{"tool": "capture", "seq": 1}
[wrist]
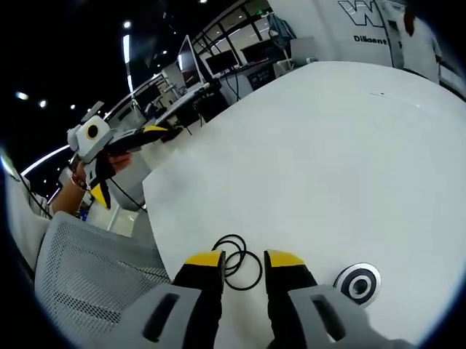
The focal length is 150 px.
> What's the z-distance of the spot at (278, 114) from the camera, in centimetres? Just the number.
33.3
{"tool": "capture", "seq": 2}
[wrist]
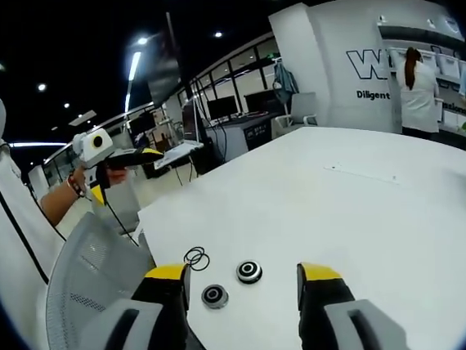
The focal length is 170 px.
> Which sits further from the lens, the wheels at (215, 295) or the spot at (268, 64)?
spot at (268, 64)
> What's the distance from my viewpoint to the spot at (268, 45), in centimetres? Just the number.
293.6
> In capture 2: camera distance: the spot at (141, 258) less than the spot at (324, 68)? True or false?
True
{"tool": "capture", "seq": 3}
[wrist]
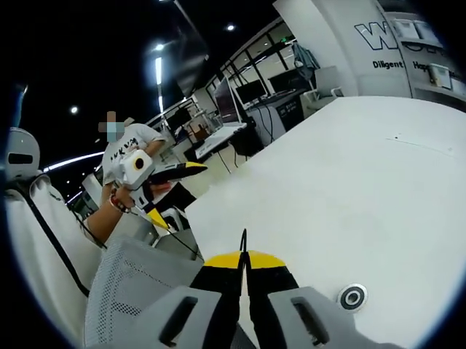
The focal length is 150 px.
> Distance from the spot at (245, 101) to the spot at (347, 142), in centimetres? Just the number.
244.5
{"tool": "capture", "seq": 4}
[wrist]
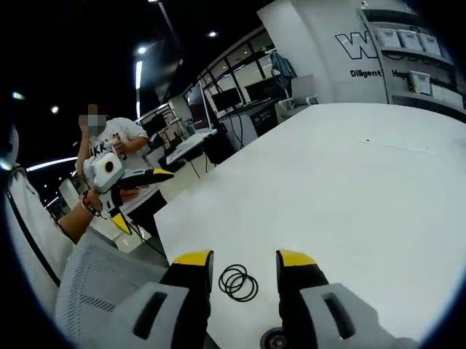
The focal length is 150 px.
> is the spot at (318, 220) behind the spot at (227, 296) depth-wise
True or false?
True
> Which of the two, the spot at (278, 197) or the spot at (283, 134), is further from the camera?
spot at (283, 134)
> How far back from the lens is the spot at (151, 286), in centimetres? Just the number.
5.4
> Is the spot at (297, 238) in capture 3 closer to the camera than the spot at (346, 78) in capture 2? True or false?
True
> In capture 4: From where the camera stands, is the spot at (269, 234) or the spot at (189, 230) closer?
spot at (269, 234)
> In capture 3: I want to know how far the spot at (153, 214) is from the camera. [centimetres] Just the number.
22.9
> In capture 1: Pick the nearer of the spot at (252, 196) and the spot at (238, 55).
spot at (252, 196)
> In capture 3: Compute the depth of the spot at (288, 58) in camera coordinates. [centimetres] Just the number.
255.9
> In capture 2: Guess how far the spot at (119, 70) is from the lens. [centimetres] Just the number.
262.6
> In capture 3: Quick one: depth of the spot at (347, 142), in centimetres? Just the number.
38.0
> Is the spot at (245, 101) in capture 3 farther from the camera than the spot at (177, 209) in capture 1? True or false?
True
